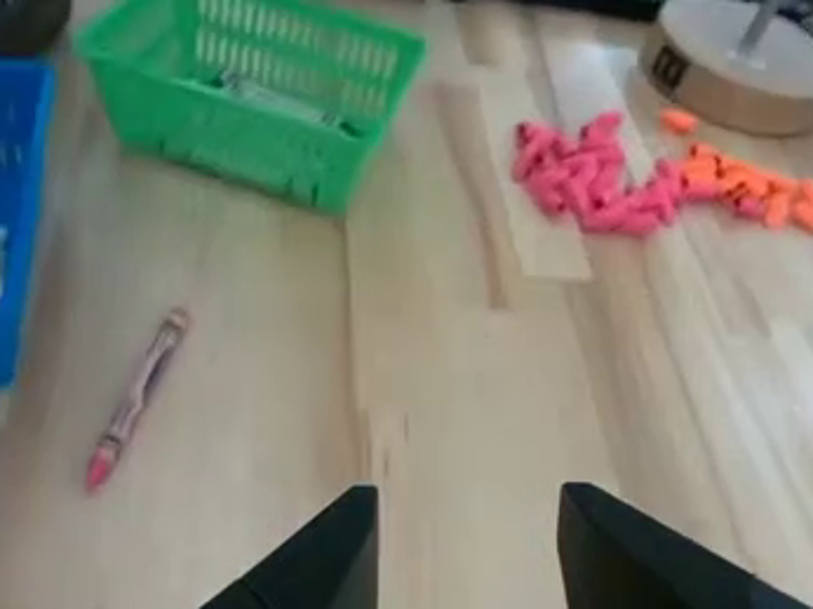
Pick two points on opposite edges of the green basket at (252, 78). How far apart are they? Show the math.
Real size: about 16.1 cm
Edge pixels: (88, 28), (385, 126)
Apparent size = sqrt((385 - 88)^2 + (126 - 28)^2) = 313 px
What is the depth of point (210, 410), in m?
0.312
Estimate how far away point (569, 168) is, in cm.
45.3
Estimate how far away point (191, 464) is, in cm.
29.5
